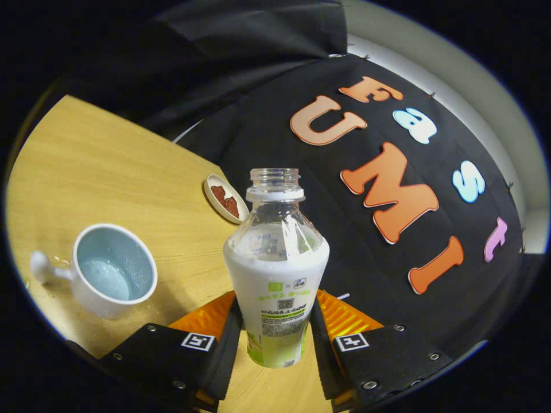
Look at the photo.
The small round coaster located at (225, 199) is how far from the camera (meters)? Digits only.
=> 0.556
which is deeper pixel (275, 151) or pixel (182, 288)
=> pixel (275, 151)
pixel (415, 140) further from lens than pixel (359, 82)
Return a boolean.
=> false
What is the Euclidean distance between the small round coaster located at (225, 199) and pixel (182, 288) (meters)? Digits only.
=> 0.370
